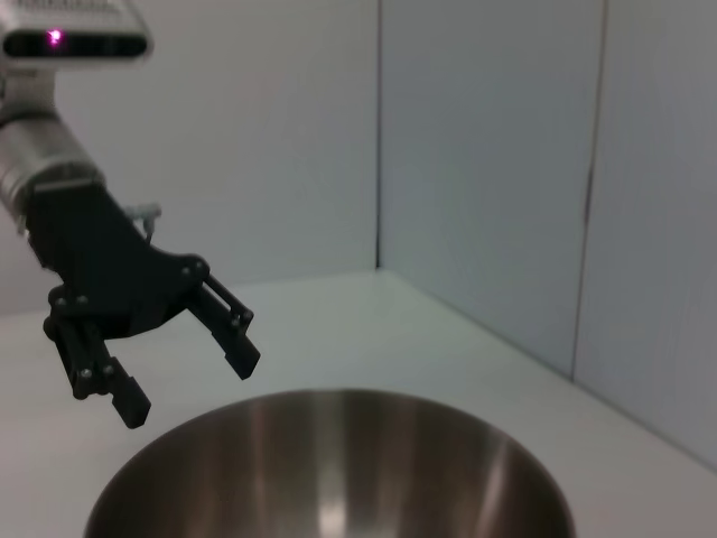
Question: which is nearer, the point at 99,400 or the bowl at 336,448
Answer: The bowl at 336,448 is nearer.

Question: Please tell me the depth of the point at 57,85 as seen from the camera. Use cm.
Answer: That's 71.8 cm.

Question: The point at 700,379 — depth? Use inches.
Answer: It's about 19.1 in away.

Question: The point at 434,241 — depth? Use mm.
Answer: I'd estimate 792 mm.

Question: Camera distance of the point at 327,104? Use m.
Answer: Looks like 0.825 m.

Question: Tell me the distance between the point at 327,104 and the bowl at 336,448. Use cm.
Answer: It's about 52.0 cm.

